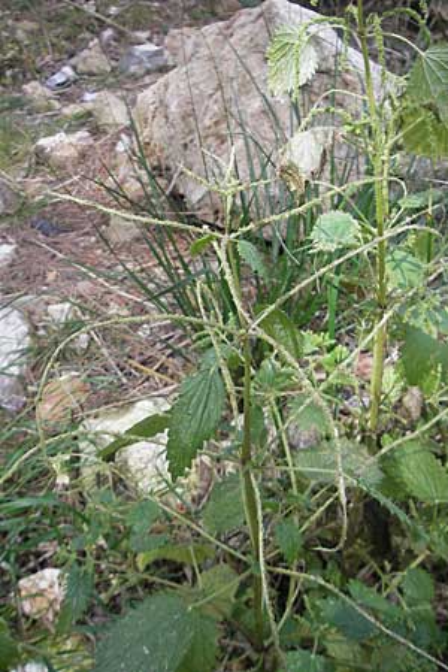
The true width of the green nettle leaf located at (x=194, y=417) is 33 millimeters.
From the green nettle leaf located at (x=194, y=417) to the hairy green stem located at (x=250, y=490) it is 89 millimeters.
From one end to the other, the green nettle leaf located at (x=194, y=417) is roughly 83 millimeters.
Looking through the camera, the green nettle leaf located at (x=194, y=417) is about 798 millimeters away.
